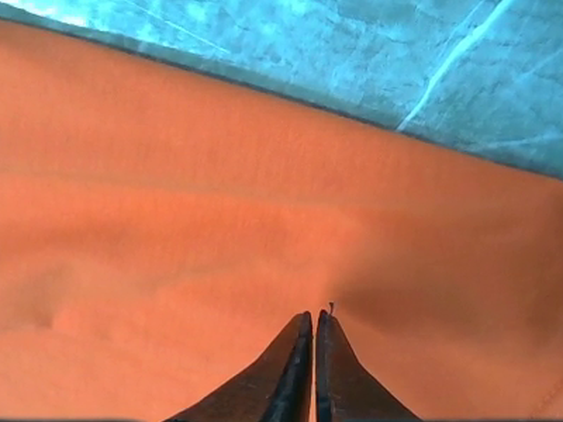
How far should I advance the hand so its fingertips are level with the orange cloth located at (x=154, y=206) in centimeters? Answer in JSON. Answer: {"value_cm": 2.7}
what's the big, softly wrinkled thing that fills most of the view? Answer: it's a piece of orange cloth.
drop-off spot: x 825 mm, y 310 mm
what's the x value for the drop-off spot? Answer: 825 mm
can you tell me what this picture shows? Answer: a dark gripper is pointing at an orange cloth, with a teal marbled surface showing along the top.
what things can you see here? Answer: there's an orange cloth, a teal surface with pale streaks, and the dark tips of a gripper.
